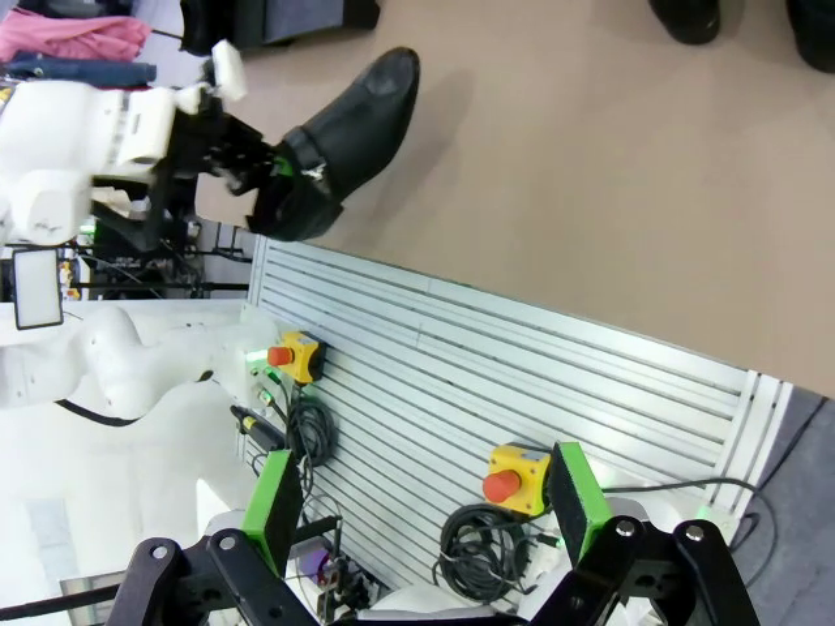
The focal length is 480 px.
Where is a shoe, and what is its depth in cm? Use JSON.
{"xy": [692, 20], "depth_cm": 30.4}
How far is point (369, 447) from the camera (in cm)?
84.0
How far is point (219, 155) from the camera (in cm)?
43.8
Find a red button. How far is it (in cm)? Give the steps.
Position in the image: (500, 485)
Opposite edges: (484, 494), (518, 477)
Span in the image = sqrt((518 - 484)**2 + (494 - 477)**2) = 38 px
Actual span ~ 4.7 cm
Distance = focal length * actual span / span in the image = 480 * 4.7 / 38 = 59.4 cm
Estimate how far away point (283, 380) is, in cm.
94.8
